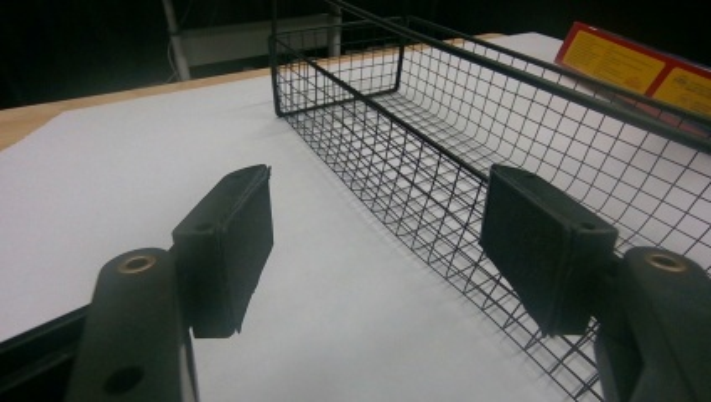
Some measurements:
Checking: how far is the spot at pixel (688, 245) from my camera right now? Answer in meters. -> 0.244
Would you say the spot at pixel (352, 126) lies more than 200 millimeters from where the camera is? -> yes
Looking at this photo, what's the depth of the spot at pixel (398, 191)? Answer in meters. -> 0.273
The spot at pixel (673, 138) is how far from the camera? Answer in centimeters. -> 10.3
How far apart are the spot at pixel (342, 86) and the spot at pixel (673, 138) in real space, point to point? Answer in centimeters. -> 17.2
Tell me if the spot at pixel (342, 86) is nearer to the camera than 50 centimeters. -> yes
